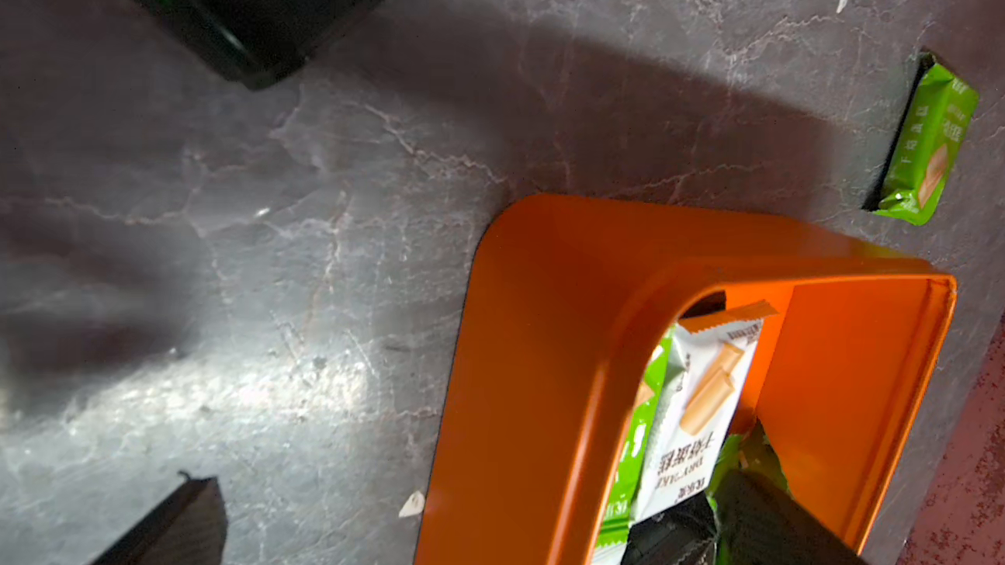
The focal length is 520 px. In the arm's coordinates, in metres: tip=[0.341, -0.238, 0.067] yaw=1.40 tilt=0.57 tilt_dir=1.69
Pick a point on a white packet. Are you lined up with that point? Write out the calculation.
White packet: at (714, 345)
Where the gripper would land: (365, 349)
Offset right in the picture ≈ 0.099 m
Offset up in the picture ≈ -0.012 m
Picture right, in the arm's axes = (cos(yaw), sin(yaw)) = (cos(1.40), sin(1.40)) = (0.170, 0.985)
Picture up, in the arm's axes = (-sin(yaw), cos(yaw)) = (-0.985, 0.170)
Move = offset right · picture right + offset up · picture up = 0.099 · (0.170, 0.985) + (-0.012) · (-0.985, 0.170) = (0.029, 0.095) m
New position = tip + move = (0.341, -0.238) + (0.029, 0.095) = (0.370, -0.143) m
Length of the move = √(0.029² + 0.095²) = 0.099 m
Lined up (within 0.02 m)? 0.099 ≥ 0.02, so no
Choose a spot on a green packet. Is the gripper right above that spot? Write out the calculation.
Green packet: at (941, 105)
Where the gripper would land: (365, 349)
Offset right in the picture ≈ 0.293 m
Offset up in the picture ≈ 0.040 m
Picture right, in the arm's axes = (cos(yaw), sin(yaw)) = (cos(1.40), sin(1.40)) = (0.170, 0.985)
Picture up, in the arm's axes = (-sin(yaw), cos(yaw)) = (-0.985, 0.170)
Move = offset right · picture right + offset up · picture up = 0.293 · (0.170, 0.985) + 0.040 · (-0.985, 0.170) = (0.010, 0.295) m
New position = tip + move = (0.341, -0.238) + (0.010, 0.295) = (0.351, 0.057) m
Length of the move = √(0.010² + 0.295²) = 0.295 m
Lined up (within 0.02 m)? 0.295 ≥ 0.02, so no
